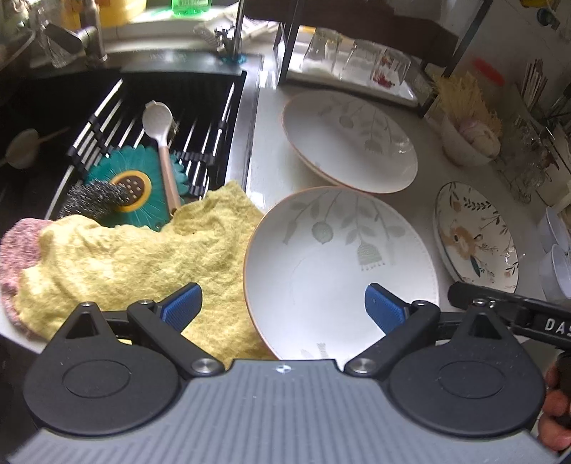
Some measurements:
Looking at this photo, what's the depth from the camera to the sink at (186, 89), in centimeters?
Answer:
39.9 centimeters
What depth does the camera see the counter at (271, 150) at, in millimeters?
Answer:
314 millimeters
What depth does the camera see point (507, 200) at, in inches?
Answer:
16.0 inches
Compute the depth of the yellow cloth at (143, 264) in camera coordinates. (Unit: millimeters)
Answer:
204 millimeters
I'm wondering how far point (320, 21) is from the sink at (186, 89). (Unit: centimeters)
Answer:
25.7 centimeters
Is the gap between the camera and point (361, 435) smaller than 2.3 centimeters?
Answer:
no
